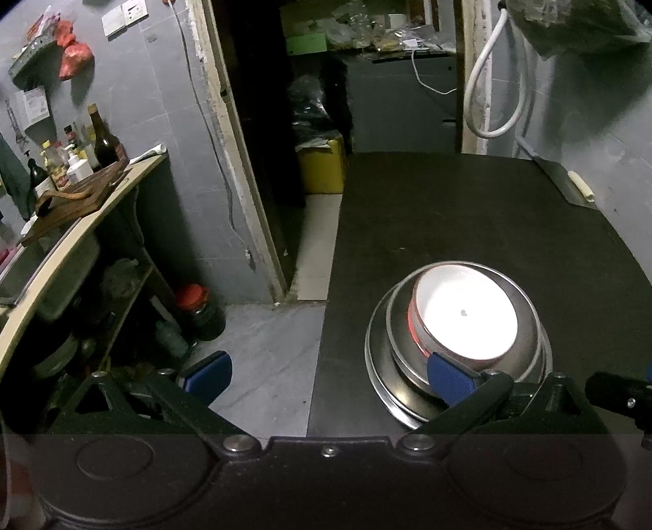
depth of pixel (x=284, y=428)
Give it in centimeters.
Pixel (x=284, y=428) has a depth from the camera of 92 cm.

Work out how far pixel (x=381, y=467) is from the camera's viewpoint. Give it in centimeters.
The range from the camera to pixel (x=381, y=467) is 5 cm.

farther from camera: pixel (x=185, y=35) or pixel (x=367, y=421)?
Of pixel (x=185, y=35) and pixel (x=367, y=421), the camera is farther from pixel (x=185, y=35).

